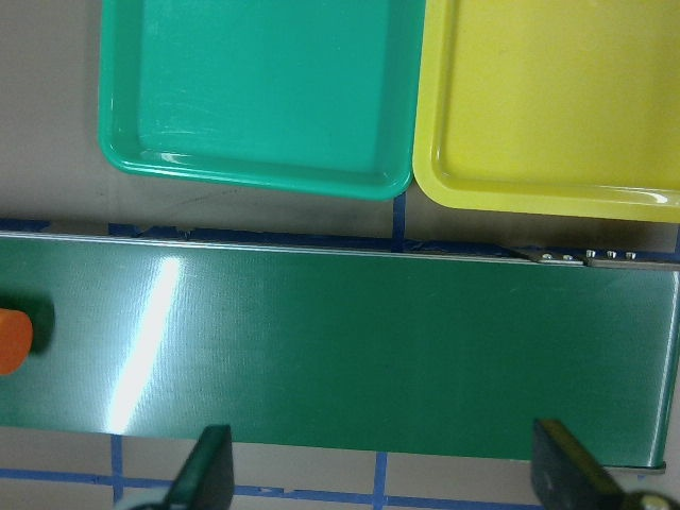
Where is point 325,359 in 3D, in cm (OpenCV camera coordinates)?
(-1.2, 7.6, 35.8)

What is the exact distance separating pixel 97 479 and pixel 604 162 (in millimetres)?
531

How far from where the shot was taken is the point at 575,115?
392mm

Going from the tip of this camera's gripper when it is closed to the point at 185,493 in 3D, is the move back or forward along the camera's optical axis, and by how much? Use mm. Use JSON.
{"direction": "back", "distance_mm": 49}

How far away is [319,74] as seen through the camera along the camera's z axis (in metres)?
0.394

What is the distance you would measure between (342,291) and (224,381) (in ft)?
0.363

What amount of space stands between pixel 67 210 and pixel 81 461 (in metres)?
0.235

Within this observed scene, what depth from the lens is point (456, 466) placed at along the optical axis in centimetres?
44.6

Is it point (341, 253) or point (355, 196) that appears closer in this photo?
point (341, 253)

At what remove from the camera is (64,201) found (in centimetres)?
42.2

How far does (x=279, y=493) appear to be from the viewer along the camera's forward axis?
45.8cm

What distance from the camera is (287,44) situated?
0.391m

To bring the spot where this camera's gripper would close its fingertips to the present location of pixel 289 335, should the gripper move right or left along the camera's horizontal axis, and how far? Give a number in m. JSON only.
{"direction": "left", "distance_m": 0.050}

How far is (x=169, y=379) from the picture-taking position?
0.365 m

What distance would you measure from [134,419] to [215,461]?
11.03 inches

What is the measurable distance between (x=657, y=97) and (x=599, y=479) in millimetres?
378

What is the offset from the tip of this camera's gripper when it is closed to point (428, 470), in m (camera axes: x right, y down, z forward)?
(0.067, 0.137, 0.288)

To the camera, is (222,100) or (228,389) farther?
(222,100)

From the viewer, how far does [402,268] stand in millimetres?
345

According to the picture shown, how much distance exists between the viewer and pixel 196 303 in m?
0.355

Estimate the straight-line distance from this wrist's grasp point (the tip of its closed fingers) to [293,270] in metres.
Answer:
0.200

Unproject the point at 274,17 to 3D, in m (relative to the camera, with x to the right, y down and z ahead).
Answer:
(-0.053, -0.187, 0.388)

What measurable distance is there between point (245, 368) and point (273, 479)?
0.156 meters

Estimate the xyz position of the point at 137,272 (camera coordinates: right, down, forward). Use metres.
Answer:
(-0.146, 0.012, 0.353)

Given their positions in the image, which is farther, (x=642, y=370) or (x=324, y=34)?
(x=324, y=34)
